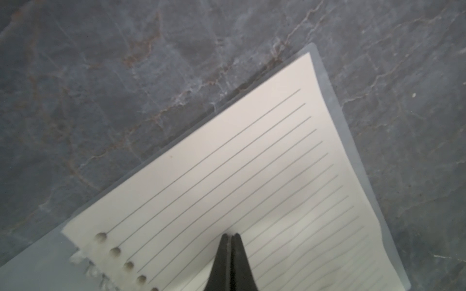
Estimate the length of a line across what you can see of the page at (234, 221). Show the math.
Physical size: about 15.9 cm
Endpoints: (106, 275), (354, 172)
Size in the image = sqrt((354 - 106)^2 + (275 - 172)^2) = 269 px
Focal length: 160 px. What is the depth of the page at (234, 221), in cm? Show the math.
Depth = focal length * physical size / size in the image = 160 * 15.9 / 269 = 9.5 cm
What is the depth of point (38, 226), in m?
0.079
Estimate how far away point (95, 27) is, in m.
0.071
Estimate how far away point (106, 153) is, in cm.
8.0
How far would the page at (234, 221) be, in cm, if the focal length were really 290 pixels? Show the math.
Depth = focal length * physical size / size in the image = 290 * 15.9 / 269 = 17.1 cm
